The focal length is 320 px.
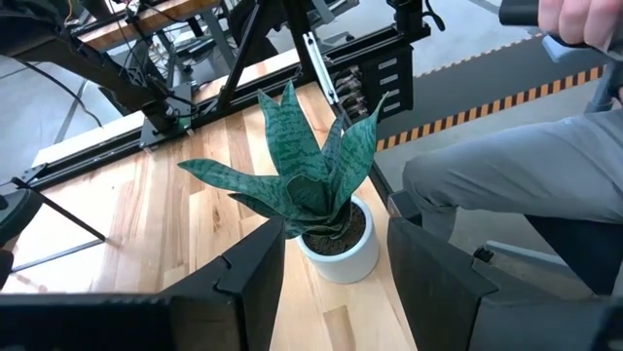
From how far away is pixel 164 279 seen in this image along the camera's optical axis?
0.495 m

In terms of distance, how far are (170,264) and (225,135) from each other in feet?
0.996

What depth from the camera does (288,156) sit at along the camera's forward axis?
32.2cm

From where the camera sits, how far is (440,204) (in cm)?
86.0

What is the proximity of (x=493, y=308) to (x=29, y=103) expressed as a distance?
15.605 feet

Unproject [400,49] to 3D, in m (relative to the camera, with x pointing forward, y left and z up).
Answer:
(0.731, -0.202, 0.301)

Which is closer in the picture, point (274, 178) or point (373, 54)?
point (274, 178)

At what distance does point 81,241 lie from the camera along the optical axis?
1.967ft

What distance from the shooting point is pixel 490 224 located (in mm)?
1343

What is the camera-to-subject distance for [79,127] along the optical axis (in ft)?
9.380

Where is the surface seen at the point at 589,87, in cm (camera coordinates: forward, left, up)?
(167.3, -147.8, 49.0)

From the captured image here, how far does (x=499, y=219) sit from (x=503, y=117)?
0.666 meters

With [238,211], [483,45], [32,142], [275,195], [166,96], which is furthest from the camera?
[32,142]

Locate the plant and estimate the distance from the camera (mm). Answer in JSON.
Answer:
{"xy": [311, 180], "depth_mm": 280}

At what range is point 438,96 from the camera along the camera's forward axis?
1938 millimetres

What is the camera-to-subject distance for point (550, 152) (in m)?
0.687

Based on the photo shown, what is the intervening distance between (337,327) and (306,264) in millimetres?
95

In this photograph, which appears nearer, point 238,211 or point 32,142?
point 238,211
